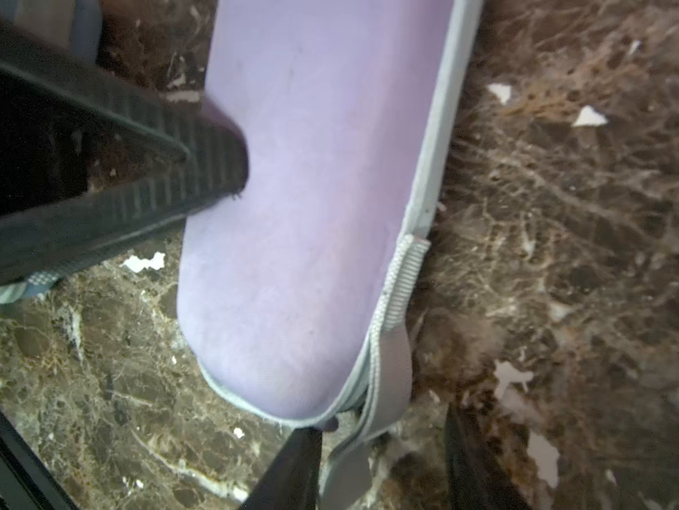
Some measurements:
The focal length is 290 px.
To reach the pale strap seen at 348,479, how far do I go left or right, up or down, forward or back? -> left: 11 millimeters, down: 12 millimeters, back: 9 millimeters
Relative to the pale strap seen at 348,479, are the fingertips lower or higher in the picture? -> higher
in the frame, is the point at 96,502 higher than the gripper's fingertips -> no
